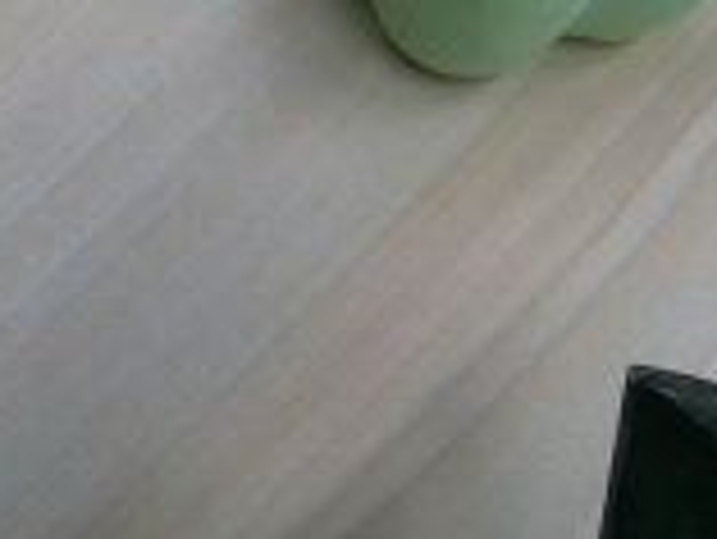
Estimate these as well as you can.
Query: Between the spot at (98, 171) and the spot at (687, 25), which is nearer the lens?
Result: The spot at (98, 171).
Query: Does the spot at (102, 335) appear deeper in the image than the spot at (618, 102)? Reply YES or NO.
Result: NO.
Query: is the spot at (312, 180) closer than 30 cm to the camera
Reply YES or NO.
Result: YES.
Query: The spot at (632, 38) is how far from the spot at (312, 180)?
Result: ~5.1 cm.
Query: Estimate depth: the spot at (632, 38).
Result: ~15.6 cm.
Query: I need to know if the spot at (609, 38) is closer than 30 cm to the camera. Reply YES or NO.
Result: YES.
